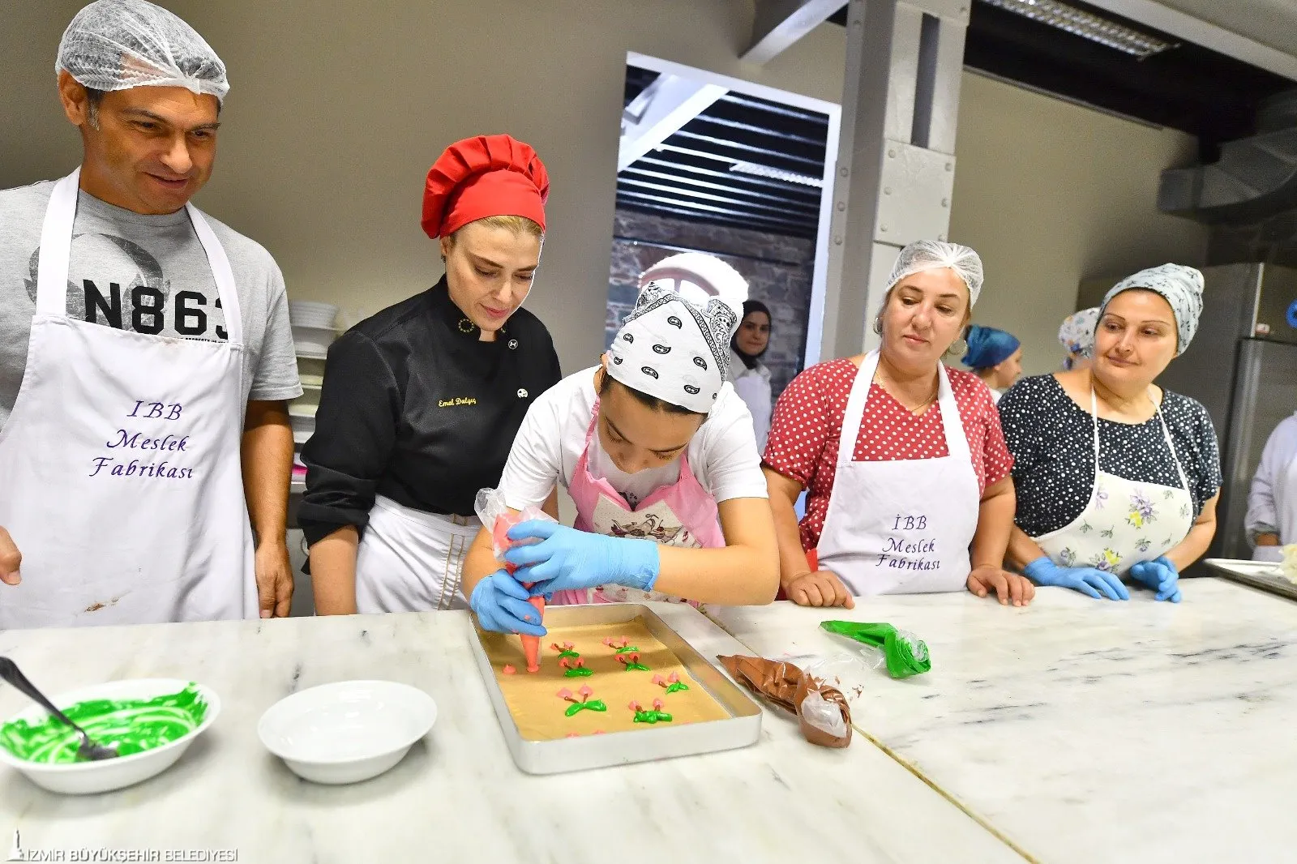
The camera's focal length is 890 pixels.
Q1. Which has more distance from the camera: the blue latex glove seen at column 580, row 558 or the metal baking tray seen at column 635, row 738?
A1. blue latex glove

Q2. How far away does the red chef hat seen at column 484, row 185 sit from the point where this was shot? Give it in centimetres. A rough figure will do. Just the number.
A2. 151

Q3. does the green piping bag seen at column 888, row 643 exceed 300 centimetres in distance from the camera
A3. no

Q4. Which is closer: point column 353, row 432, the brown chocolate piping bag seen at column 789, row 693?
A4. brown chocolate piping bag seen at column 789, row 693

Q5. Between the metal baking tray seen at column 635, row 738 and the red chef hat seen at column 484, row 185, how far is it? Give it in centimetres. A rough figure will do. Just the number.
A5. 97

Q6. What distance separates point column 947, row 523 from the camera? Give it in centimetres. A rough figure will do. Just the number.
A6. 178

